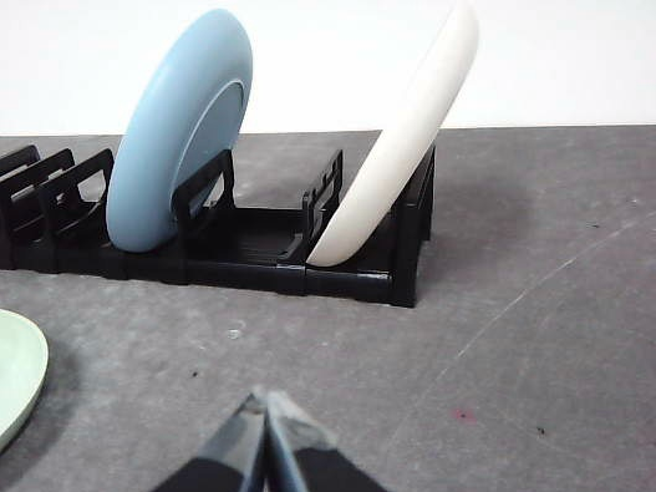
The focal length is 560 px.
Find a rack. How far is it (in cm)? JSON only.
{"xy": [29, 233], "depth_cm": 51.8}
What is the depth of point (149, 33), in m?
0.791
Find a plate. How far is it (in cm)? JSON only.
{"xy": [187, 118], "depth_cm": 36.9}
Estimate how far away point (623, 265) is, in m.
0.408
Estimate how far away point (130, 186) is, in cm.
37.7
